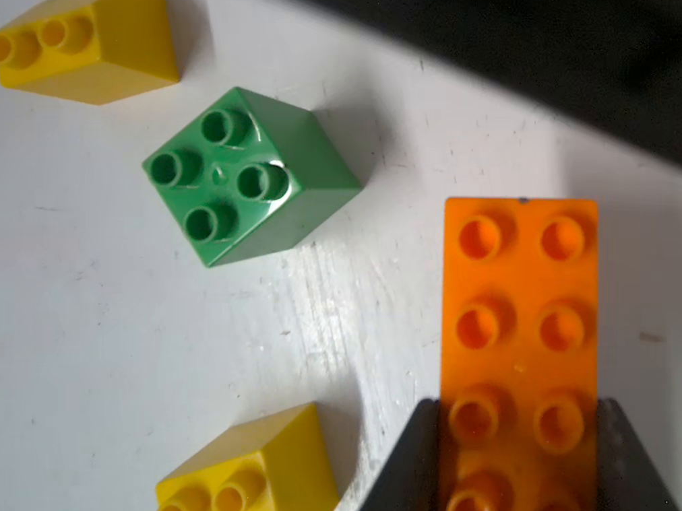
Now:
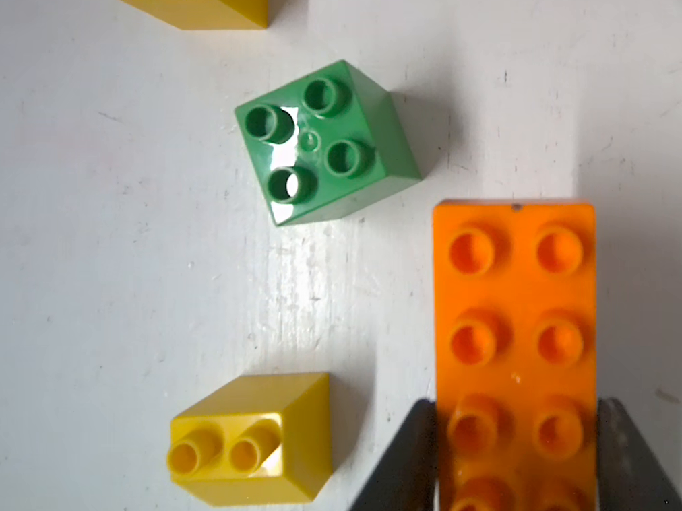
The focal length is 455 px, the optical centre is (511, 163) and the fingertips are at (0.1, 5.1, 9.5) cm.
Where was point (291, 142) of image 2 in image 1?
[203, 180]
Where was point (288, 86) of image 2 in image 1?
[187, 127]
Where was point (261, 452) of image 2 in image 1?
[246, 495]
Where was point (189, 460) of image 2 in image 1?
out of view
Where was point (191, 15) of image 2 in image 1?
[97, 87]
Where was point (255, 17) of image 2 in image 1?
[162, 73]
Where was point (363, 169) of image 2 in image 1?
[278, 189]
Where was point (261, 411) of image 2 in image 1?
[244, 454]
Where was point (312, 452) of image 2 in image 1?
[312, 484]
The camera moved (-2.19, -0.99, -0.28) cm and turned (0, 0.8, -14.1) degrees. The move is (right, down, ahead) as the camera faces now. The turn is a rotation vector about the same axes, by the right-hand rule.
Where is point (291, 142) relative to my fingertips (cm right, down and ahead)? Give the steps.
In image 1: (203, 180)
Lens distortion: small
Corrected for the turn = (203, 180) rotated by (0, -0.8, 14.1) degrees = (199, 103)
Parallax in x = 199 - 291 = -92 px
Pixels from centre = 199 - 511 = -312 px
Depth = (focal length · move right - pixels from centre · move ahead) / parallax = (455 · (-2.19) - (-312) · (-0.28)) / (-92) = (-996.45 - 87.36) / (-92) = -1083.81 / (-92) = 11.8 cm
Right of the camera = (x - centre x) · depth / focal length = (291 - 511) · 11.8 / 455 = -5.7 cm
Down from the camera = (y - centre y) · depth / focal length = (142 - 163) · 11.8 / 455 = -0.5 cm
From the fingertips = (right, down, depth) - fingertips = (-5.7, -0.5, 11.8) - (0.1, 5.1, 9.5) = (-5.8, -5.6, 2.3) cm
Would the fingertips close on that exact spot? no
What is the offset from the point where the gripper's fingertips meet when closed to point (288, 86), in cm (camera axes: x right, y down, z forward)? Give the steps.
In image 1: (187, 127)
Lens distortion: small
Corrected for the turn = (187, 127) rotated by (0, -0.8, 14.1) degrees = (196, 47)
Parallax in x = 196 - 288 = -92 px
Pixels from centre = 196 - 511 = -315 px
Depth = (focal length · move right - pixels from centre · move ahead) / parallax = (455 · (-2.19) - (-315) · (-0.28)) / (-92) = (-996.45 - 88.2) / (-92) = -1084.65 / (-92) = 11.8 cm
Right of the camera = (x - centre x) · depth / focal length = (288 - 511) · 11.8 / 455 = -5.8 cm
Down from the camera = (y - centre y) · depth / focal length = (86 - 163) · 11.8 / 455 = -2.0 cm
From the fingertips = (right, down, depth) - fingertips = (-5.8, -2.0, 11.8) - (0.1, 5.1, 9.5) = (-5.9, -7.1, 2.3) cm
Would the fingertips close on that exact spot? no
